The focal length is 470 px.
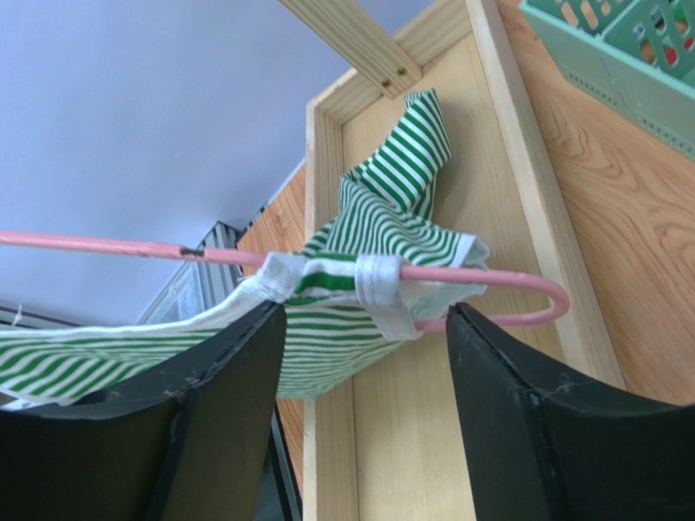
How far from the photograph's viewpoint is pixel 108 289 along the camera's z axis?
781 mm

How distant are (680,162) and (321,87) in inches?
18.94

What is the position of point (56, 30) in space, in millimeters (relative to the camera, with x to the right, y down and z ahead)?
(-324, -257, 526)

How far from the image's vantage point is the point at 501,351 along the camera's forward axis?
0.10 meters

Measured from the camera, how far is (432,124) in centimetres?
41.6

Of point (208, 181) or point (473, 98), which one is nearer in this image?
point (473, 98)

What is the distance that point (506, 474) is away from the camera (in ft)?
0.28

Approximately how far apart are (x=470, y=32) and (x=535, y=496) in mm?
509

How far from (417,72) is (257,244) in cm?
30.8

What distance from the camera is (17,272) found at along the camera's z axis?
0.71 metres

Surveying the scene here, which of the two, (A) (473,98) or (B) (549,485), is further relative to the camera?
(A) (473,98)

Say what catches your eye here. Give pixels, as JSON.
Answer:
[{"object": "white-edged strap", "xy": [383, 290]}]

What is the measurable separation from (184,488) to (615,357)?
289 millimetres

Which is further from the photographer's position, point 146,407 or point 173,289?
point 173,289

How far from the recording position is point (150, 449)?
0.205ft

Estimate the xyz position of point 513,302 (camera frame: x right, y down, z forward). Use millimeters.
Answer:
(124, 31, 344)

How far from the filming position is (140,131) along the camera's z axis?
0.63m

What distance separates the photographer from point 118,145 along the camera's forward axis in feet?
2.08
